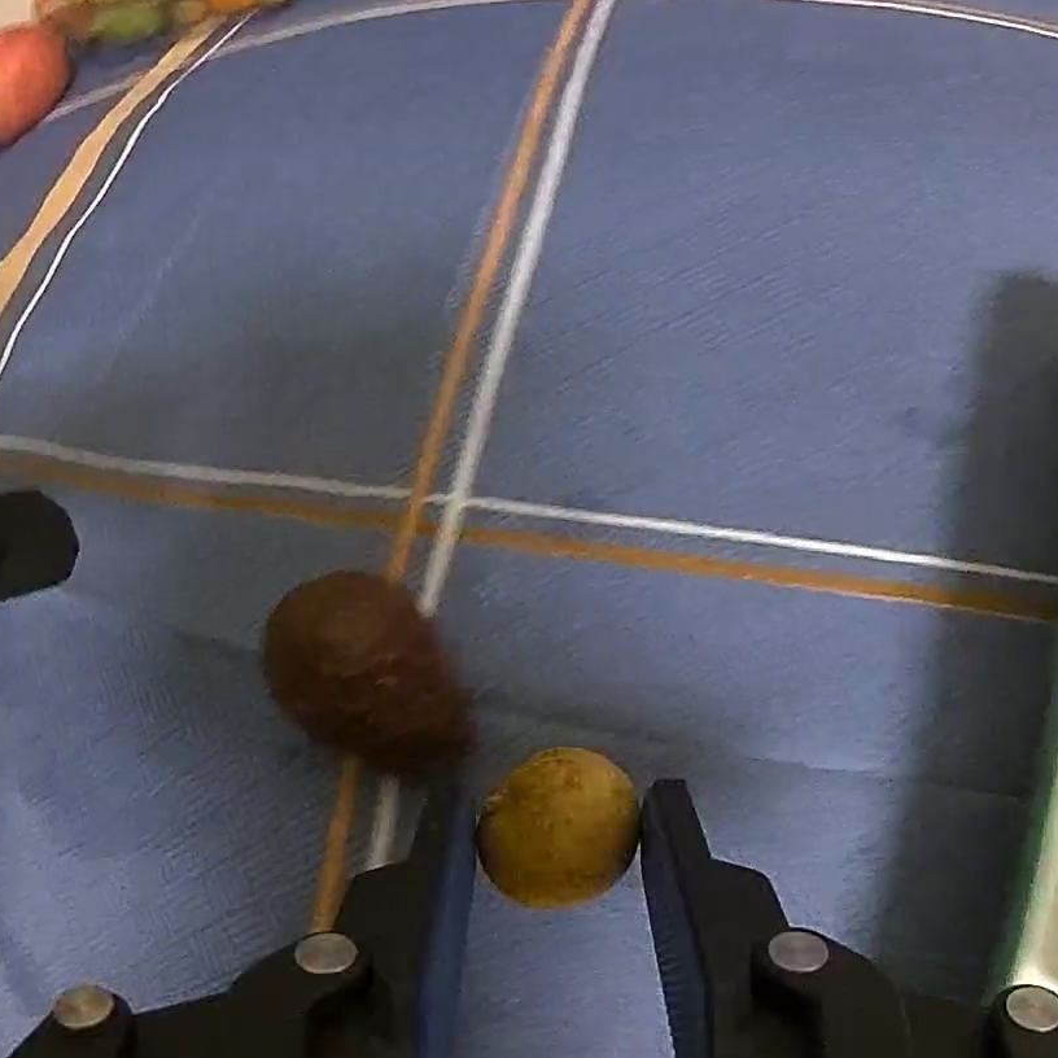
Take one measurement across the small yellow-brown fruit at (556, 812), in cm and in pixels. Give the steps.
Physical size ≈ 2.6 cm
Endpoints: (556, 747), (556, 909)
Apparent size = 909 − 747 = 162 px
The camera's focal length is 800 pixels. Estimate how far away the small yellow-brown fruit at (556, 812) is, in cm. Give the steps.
Depth = focal length × physical size / apparent size = 800 × 2.6 / 162 = 12.8 cm
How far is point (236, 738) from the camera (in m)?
0.164
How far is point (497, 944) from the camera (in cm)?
13.9
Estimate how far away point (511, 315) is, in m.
0.188
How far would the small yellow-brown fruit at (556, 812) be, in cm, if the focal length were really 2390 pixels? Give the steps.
Depth = focal length × physical size / apparent size = 2390 × 2.6 / 162 = 38.4 cm
